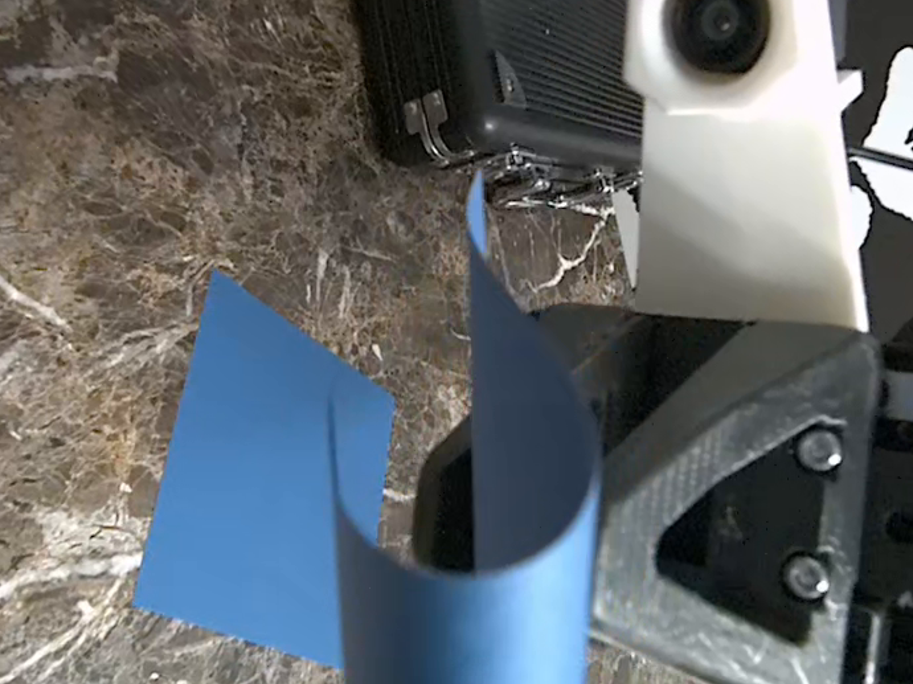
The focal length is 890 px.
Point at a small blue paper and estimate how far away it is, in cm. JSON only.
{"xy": [241, 536], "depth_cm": 32.7}
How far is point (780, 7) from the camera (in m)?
0.158
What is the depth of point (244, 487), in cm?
33.2
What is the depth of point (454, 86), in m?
0.418
